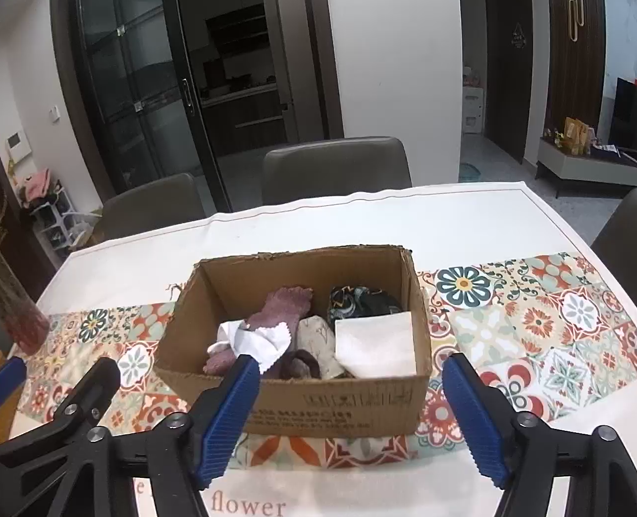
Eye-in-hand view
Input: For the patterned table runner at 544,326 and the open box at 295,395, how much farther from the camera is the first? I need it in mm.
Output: Approximately 131 mm.
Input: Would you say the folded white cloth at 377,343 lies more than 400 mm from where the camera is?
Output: No.
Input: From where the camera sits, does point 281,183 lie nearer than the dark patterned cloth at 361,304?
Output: No.
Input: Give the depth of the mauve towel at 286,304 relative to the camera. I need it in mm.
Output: Approximately 345 mm.
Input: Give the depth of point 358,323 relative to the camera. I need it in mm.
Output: Approximately 293 mm.
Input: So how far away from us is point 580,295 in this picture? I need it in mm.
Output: Approximately 366 mm.
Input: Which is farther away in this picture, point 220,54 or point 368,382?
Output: Point 220,54.
